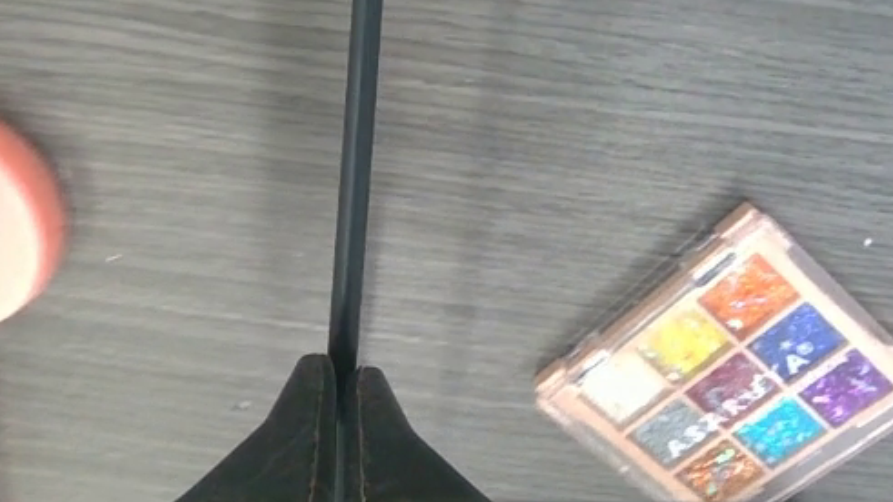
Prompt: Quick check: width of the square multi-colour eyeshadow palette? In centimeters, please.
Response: 7.3 cm.

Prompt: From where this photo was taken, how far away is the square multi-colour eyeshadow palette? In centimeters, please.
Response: 19.9 cm.

